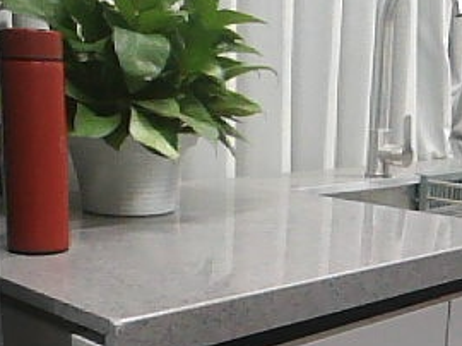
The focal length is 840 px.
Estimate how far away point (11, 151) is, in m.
0.933
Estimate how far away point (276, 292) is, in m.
0.841
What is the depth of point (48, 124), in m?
0.931
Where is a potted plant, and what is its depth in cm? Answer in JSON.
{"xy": [129, 76], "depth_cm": 109.2}
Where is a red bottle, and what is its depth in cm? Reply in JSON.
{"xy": [36, 141], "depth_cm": 92.9}
